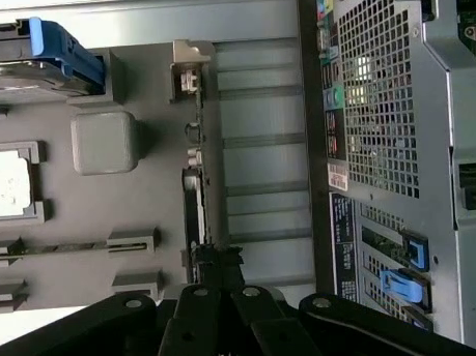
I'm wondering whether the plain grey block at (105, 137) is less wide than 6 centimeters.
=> Yep
